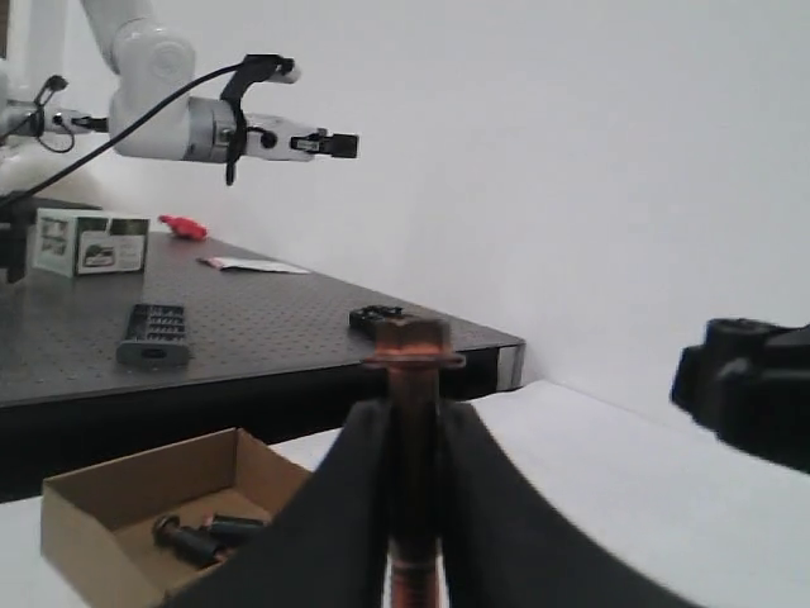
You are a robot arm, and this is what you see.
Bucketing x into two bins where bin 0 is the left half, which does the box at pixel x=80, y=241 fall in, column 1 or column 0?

column 0

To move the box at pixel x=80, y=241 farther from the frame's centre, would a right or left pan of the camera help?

right

